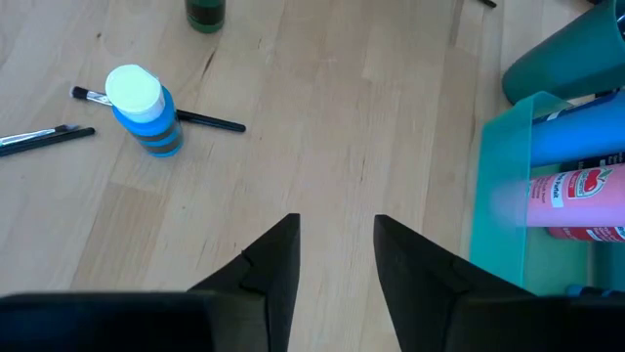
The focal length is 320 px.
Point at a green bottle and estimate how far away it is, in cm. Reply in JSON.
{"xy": [213, 18], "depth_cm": 26.9}
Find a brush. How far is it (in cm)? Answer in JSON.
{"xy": [81, 93], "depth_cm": 24.5}
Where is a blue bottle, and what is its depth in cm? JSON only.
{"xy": [144, 109], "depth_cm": 16.9}
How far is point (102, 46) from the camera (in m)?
0.26
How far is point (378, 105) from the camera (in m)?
0.33
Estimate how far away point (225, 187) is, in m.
0.27
